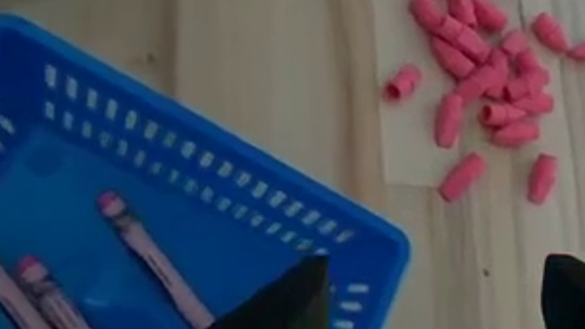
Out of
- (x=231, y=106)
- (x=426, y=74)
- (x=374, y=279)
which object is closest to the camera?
(x=374, y=279)

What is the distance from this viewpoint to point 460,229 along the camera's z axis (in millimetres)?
290

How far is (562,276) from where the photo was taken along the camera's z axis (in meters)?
0.091

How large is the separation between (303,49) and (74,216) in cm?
12.1

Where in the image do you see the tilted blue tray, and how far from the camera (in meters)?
(49, 206), 0.241 meters

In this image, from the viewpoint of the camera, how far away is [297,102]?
0.929 feet

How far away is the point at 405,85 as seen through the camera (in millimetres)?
292

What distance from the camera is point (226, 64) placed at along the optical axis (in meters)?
0.278

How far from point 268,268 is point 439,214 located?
0.087m

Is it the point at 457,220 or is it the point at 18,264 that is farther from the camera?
the point at 457,220

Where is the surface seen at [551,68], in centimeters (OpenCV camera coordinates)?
(14.4, -5.4, 33.2)

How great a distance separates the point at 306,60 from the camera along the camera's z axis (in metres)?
0.290

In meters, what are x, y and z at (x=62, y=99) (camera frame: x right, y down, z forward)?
(-0.077, -0.022, 0.226)

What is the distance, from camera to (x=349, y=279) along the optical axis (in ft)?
0.771

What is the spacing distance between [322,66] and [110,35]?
0.091 meters

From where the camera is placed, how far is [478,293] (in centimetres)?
28.4

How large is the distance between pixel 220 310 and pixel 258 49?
0.377ft

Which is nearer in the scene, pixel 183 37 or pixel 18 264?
pixel 18 264
